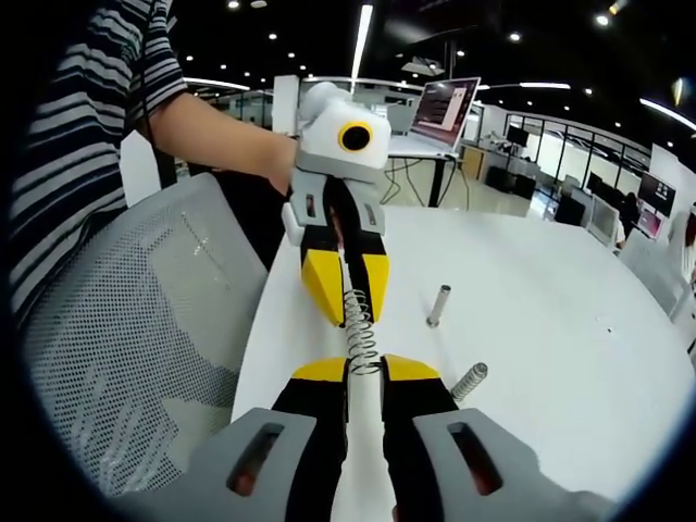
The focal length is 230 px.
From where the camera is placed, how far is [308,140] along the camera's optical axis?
0.542 feet

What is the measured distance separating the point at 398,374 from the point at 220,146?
304 mm

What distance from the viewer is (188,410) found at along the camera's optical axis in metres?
0.138

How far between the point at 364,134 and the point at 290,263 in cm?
24.5

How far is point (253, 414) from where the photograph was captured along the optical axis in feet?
0.179

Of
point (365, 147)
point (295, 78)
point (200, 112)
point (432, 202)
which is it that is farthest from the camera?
point (295, 78)

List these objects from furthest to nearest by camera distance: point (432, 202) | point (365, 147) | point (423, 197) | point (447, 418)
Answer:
1. point (423, 197)
2. point (432, 202)
3. point (365, 147)
4. point (447, 418)

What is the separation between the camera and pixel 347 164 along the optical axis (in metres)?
0.183

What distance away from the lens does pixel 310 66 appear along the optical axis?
3872 millimetres

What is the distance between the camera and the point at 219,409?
167 mm

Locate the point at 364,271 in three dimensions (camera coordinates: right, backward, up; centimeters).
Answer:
(0.5, -15.3, -0.8)

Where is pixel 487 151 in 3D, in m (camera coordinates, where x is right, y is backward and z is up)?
(2.729, -3.894, 2.239)

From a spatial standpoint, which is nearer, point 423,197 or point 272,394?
point 272,394

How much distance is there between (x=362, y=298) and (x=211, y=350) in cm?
18.1

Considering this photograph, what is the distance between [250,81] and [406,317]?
20.894 ft

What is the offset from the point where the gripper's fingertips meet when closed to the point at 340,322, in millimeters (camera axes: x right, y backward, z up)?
(-13, -2, 25)

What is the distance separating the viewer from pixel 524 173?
382.0 cm

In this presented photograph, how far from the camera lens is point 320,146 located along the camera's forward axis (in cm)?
16.7

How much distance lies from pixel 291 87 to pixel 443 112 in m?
5.161

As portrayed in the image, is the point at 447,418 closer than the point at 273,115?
Yes

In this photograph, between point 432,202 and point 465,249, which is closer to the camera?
point 465,249

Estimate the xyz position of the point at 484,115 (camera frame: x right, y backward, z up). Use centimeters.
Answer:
(311.9, -422.2, 350.6)

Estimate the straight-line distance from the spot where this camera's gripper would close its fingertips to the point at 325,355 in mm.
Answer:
111

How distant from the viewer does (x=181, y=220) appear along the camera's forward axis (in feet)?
0.641

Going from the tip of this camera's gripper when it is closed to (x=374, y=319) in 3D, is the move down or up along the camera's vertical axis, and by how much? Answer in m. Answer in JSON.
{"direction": "up", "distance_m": 0.025}

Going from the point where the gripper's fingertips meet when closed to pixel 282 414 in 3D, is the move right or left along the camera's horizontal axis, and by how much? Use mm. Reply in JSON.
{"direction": "left", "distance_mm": 28}

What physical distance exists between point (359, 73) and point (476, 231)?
18.307 ft
